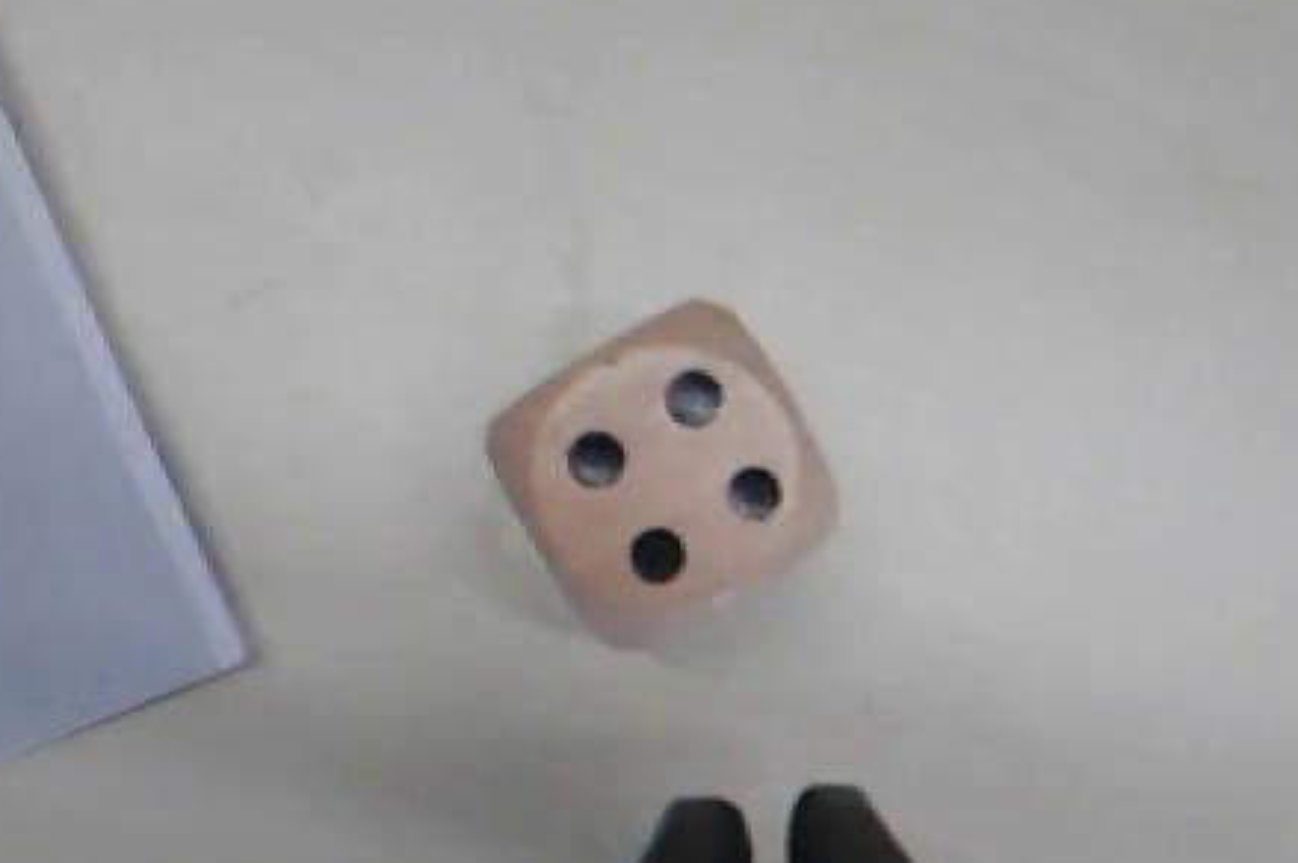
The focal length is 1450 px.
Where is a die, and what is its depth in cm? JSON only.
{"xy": [663, 471], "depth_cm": 14.3}
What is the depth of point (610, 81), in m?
0.170
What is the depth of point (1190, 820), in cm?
17.6
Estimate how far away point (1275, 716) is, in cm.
17.6
